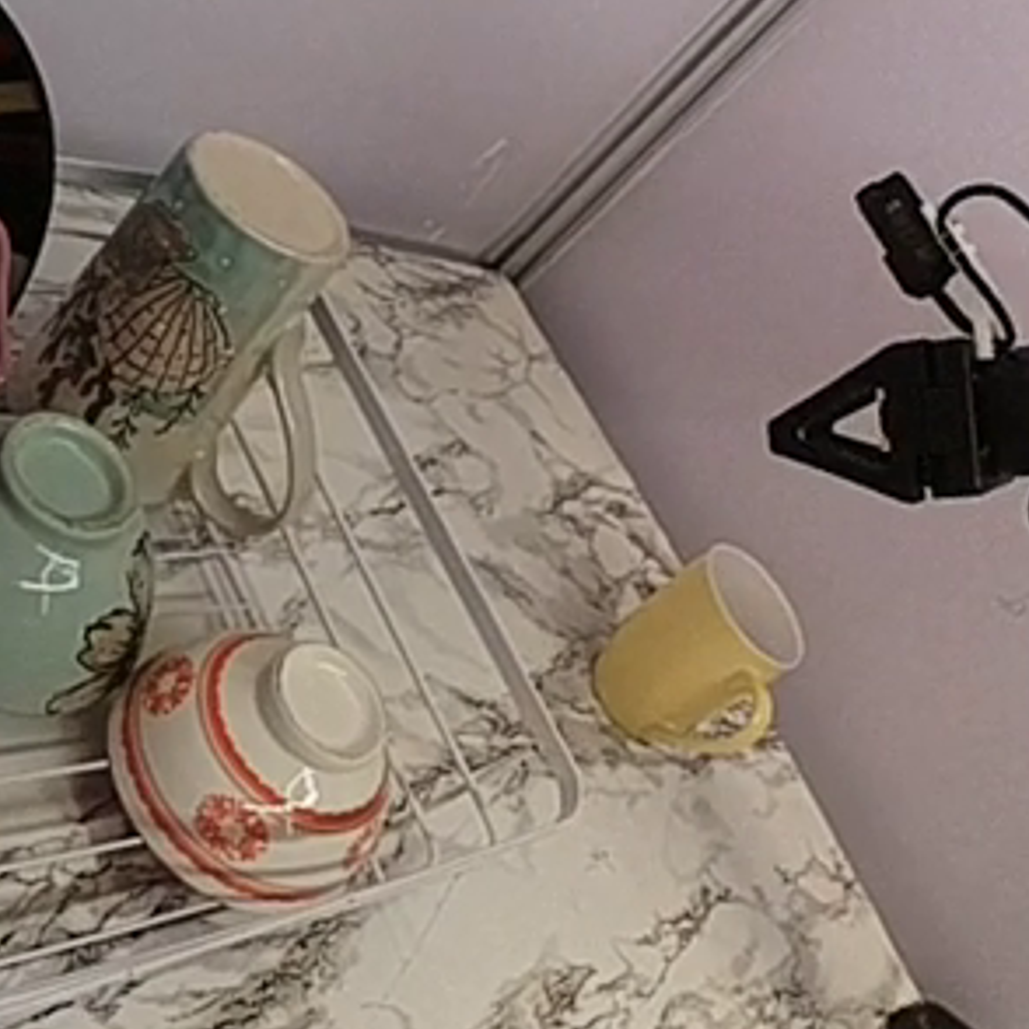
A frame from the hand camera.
1. which way does the yellow mug at pixel [715, 635] need to move to get to the red-white patterned bowl at pixel [243, 736]? left or right?
Left.
2. Is the width of the red-white patterned bowl at pixel [243, 736] too great for fingers that open to 20 centimetres?
No.
3. Quick check: is the yellow mug at pixel [715, 635] more than 7.6 centimetres wide?
Yes.
4. If someone dragged the yellow mug at pixel [715, 635] to the red-white patterned bowl at pixel [243, 736], would that drag bring the object closer to the camera or farther from it?
Closer.
